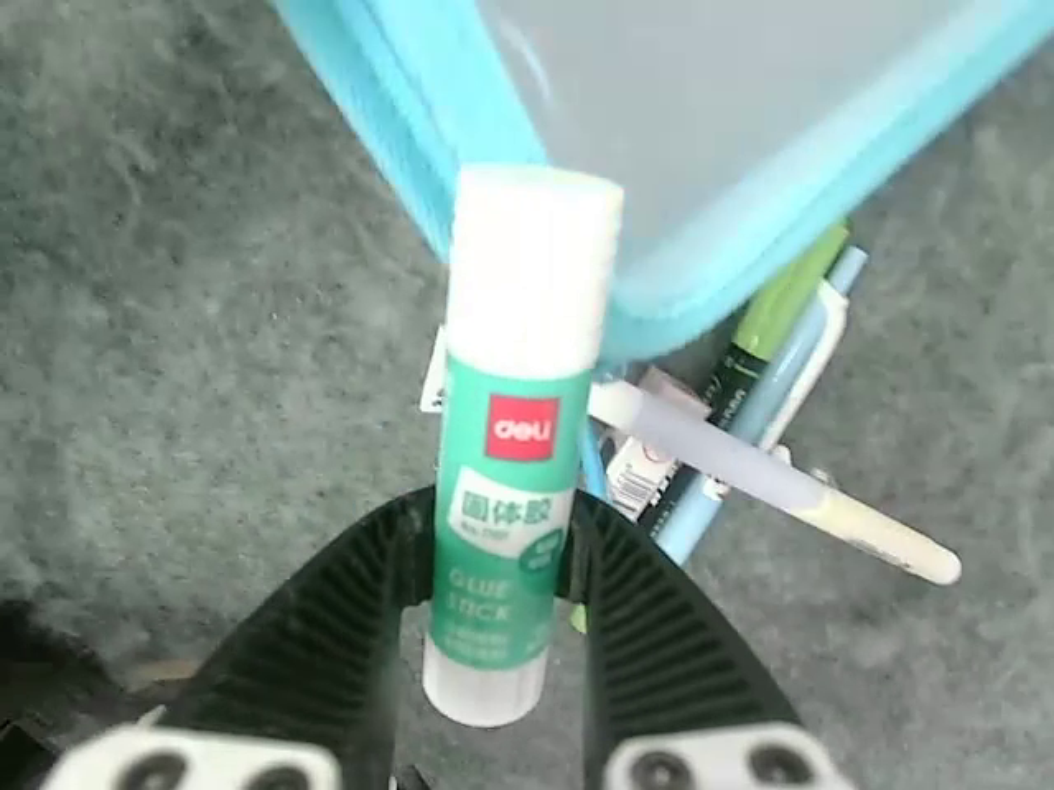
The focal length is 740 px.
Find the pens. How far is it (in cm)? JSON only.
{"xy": [773, 381], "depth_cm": 20.0}
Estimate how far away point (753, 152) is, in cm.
18.9
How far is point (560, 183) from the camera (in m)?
0.10
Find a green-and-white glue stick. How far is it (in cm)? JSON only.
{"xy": [513, 328], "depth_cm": 9.8}
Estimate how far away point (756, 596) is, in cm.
23.6
